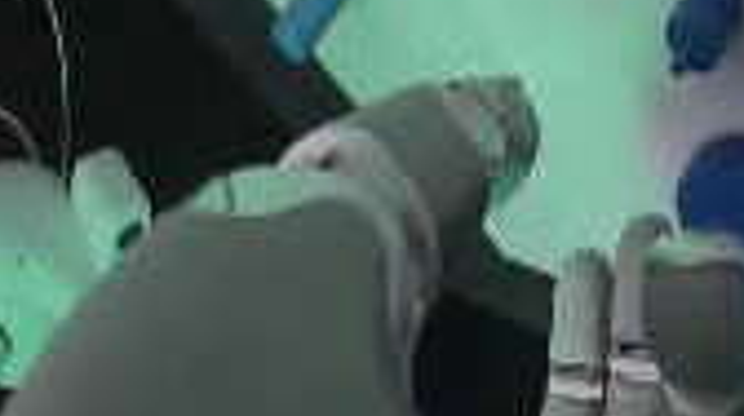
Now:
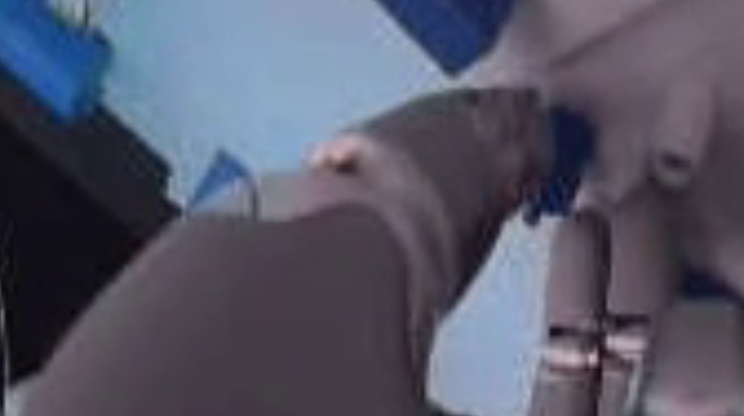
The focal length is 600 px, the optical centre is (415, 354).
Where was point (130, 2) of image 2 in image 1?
out of view
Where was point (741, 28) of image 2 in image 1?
out of view
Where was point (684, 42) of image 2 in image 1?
out of view
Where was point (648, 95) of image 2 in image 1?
out of view
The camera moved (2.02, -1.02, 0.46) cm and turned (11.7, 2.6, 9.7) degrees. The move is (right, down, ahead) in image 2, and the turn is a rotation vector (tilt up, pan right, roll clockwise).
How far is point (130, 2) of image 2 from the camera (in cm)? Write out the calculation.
Same point in image 1: out of view, so can't triangulate
Estimated depth: about 18.2 cm
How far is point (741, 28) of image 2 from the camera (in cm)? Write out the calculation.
Same point in image 1: out of view, so can't triangulate
Estimated depth: about 8.2 cm
